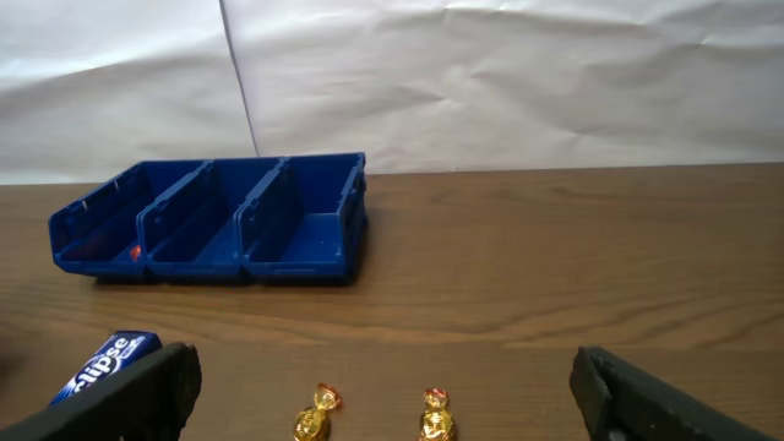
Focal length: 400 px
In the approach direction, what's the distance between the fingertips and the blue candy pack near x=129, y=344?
15.2 centimeters
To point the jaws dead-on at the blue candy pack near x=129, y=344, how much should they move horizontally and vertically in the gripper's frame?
left by 20.6 centimeters and down by 15.6 centimeters
